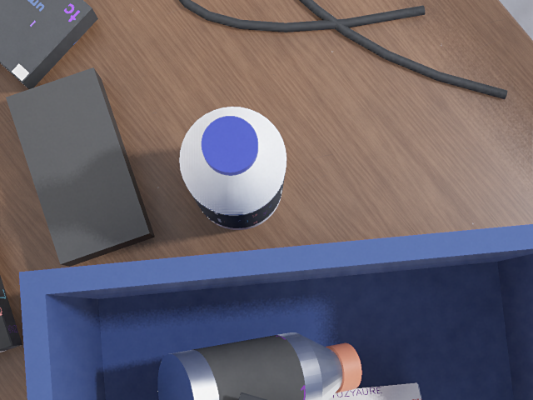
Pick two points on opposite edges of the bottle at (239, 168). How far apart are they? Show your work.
Actual span ≈ 6.0 cm
Edge pixels: (180, 168), (285, 168)
Span in the image = 285 - 180 = 105 px
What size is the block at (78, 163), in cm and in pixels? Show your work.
Actual span ≈ 12.1 cm
Edge pixels: (51, 81), (108, 253)
Span in the image = sqrt((108 - 51)^2 + (253 - 81)^2) = 181 px
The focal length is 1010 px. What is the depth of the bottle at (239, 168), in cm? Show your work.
Distance from the camera = focal length * actual span / span in the image = 1010 * 6.0 / 105 = 57.7 cm
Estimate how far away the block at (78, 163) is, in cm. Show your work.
Distance from the camera = focal length * actual span / span in the image = 1010 * 12.1 / 181 = 67.5 cm
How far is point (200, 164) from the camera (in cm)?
55.5
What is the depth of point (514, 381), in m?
0.676
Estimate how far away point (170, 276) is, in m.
0.524
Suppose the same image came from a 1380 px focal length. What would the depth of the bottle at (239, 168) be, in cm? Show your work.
Distance from the camera = focal length * actual span / span in the image = 1380 * 6.0 / 105 = 78.9 cm
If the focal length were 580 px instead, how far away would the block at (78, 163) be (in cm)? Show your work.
Distance from the camera = focal length * actual span / span in the image = 580 * 12.1 / 181 = 38.8 cm
